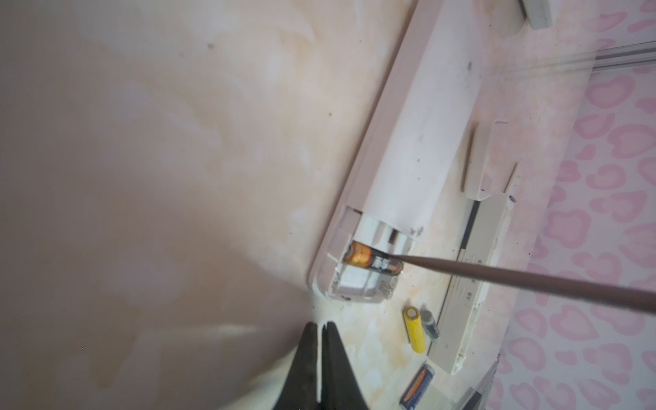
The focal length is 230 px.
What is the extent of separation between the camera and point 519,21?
0.18 m

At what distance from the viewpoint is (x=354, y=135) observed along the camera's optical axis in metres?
0.09

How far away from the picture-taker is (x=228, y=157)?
6.3 cm

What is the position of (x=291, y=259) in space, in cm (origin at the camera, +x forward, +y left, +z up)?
(8.5, 1.0, -1.9)

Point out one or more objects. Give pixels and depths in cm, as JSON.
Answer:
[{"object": "yellow battery", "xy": [415, 335], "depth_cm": 16.1}, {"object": "black-and-gold battery", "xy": [374, 263], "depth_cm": 9.6}, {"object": "white remote control", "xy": [419, 152], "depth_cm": 9.1}, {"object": "purplish-blue battery", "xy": [419, 387], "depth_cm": 19.7}, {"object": "marble table", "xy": [178, 142], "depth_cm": 5.5}]

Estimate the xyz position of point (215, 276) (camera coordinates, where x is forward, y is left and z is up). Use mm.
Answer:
(68, 31, -20)

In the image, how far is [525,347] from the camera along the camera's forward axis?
0.59 metres

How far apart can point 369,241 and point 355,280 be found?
0.02 m

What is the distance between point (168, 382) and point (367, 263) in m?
0.07

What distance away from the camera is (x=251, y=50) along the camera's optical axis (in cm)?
6.1

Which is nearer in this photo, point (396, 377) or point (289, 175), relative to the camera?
point (289, 175)

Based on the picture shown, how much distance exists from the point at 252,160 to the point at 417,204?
7.0cm

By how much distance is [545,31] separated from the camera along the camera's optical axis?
0.748ft

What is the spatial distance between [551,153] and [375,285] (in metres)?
0.52

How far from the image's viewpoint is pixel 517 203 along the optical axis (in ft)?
1.07

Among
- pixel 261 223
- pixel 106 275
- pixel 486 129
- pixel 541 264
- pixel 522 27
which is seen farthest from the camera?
pixel 541 264

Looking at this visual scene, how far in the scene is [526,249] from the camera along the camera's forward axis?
48.8 centimetres

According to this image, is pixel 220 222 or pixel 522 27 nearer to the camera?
pixel 220 222
